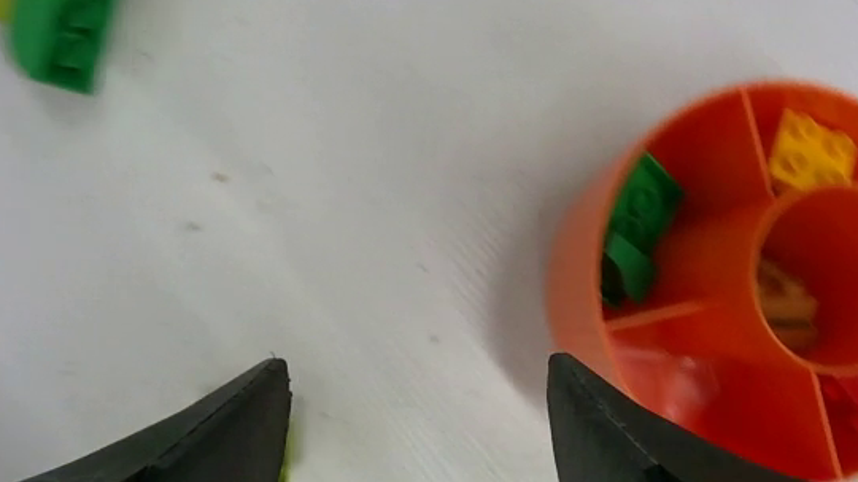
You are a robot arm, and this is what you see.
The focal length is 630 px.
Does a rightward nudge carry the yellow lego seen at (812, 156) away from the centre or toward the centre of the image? away from the centre
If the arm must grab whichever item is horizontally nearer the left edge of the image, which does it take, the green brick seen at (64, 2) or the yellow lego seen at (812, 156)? the green brick
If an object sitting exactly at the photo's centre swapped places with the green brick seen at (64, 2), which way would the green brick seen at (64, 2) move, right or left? right
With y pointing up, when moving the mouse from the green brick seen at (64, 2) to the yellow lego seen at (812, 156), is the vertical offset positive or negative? negative
